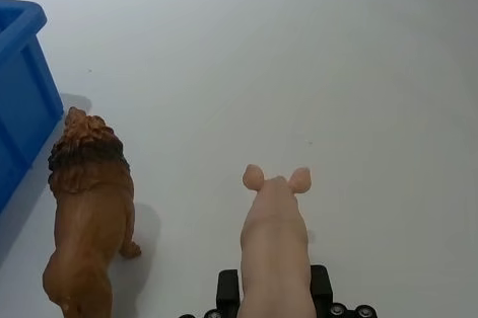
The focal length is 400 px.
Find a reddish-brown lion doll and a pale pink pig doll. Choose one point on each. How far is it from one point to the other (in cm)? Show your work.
Reddish-brown lion doll: at (88, 221), depth ≈ 15.8 cm
Pale pink pig doll: at (276, 252), depth ≈ 15.4 cm
Offset in the image plane ≈ 7.5 cm
Depth offset = 15.8 - 15.4 = 0.4 cm
Straight-line distance = √(offset in the image plane² + depth offset²) = √(7.5² + 0.4²) = 7.5 cm
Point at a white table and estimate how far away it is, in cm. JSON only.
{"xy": [447, 90], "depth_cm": 31.1}
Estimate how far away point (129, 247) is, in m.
0.20
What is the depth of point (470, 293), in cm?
19.7
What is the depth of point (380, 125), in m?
0.28
